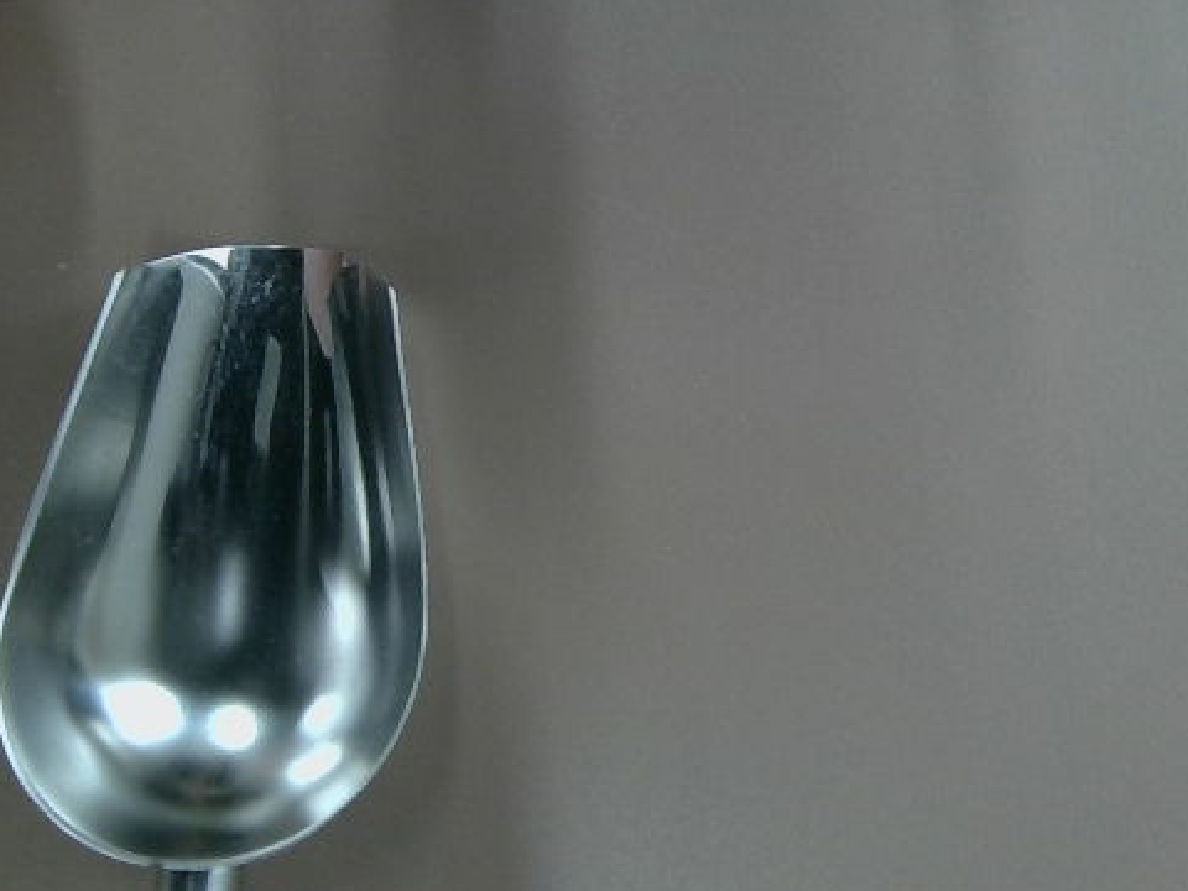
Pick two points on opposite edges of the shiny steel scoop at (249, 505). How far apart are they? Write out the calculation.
Actual size ≈ 14.7 cm
Edge pixels: (144, 865), (324, 253)
Size in pixels = sqrt((324 - 144)^2 + (865 - 253)^2) = 638 px
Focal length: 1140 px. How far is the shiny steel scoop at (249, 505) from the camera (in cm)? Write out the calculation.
Distance = focal length * actual size / size in pixels = 1140 * 14.7 / 638 = 26.3 cm
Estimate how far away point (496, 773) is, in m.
0.296
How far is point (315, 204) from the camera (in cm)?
30.4
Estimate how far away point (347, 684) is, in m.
0.268
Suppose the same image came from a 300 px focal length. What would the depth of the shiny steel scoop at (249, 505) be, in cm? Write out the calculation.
Distance = focal length * actual size / size in pixels = 300 * 14.7 / 638 = 6.9 cm
